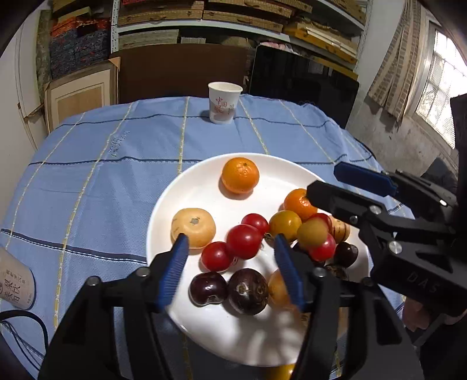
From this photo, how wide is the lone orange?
Just about 0.048 m.
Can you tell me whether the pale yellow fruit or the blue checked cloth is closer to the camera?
Should be the pale yellow fruit.
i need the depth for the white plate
The white plate sits about 0.198 m away.
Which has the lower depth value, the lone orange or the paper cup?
the lone orange
